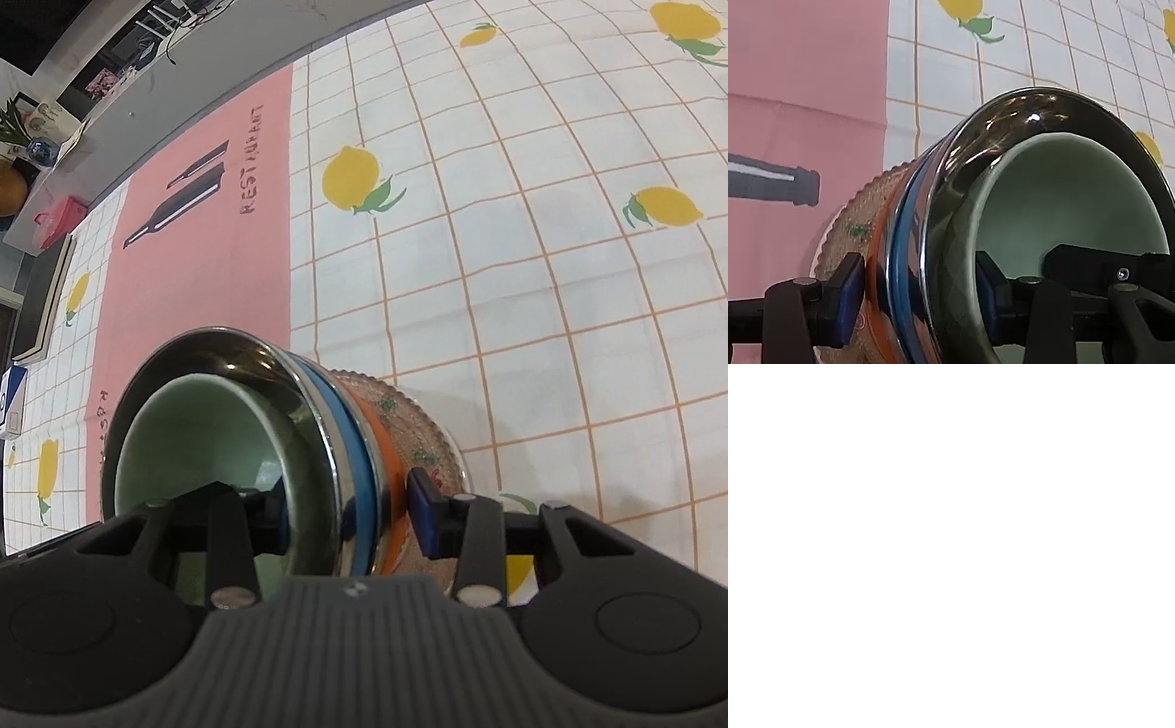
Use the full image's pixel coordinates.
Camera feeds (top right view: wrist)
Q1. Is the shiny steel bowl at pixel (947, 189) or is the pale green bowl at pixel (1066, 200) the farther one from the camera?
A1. pale green bowl

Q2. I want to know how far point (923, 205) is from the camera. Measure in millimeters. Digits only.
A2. 120

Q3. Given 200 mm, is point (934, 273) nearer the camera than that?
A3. yes

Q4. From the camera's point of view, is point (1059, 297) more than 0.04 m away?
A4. yes

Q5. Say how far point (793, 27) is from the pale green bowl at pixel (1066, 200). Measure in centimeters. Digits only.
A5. 19.3

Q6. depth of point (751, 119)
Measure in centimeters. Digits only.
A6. 22.1

